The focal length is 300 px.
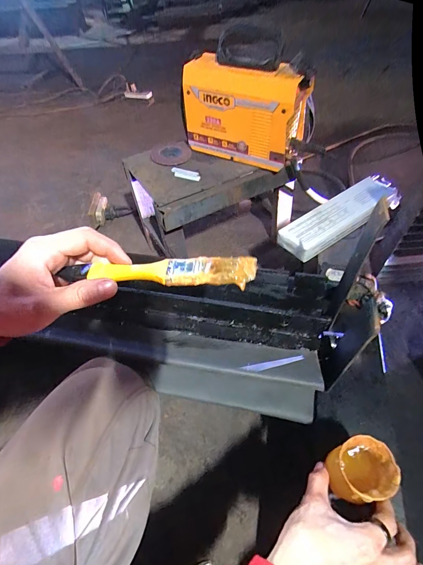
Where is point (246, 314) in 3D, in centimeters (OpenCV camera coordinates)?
(5.1, 4.6, 43.5)

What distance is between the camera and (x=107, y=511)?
12.56 inches

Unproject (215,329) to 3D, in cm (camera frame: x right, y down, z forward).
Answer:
(0.6, 7.2, 46.2)

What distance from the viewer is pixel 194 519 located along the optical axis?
53.1cm

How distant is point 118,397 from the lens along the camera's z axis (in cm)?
36.8

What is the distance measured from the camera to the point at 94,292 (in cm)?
24.9

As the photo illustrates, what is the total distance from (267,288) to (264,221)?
59.3 cm

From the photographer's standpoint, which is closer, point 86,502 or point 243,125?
point 86,502

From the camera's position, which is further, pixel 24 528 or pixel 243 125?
pixel 243 125

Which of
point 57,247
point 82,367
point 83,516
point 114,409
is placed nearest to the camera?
point 57,247

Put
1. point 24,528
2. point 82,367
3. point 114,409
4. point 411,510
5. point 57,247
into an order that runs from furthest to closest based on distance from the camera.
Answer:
point 411,510 > point 82,367 > point 114,409 > point 24,528 > point 57,247

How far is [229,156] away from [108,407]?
1.948 ft

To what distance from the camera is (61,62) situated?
1993 millimetres

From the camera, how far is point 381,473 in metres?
0.338

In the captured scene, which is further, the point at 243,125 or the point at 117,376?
the point at 243,125

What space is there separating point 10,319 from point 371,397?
0.459 meters

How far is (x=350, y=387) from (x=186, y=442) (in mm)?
340

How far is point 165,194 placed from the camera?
647 millimetres

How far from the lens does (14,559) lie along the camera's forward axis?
26.1 centimetres

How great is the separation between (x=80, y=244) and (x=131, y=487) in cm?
27.8

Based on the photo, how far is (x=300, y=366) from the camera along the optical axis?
0.404 meters

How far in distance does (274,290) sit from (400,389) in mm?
402

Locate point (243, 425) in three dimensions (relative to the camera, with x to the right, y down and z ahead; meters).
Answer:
(0.066, 0.289, 0.609)
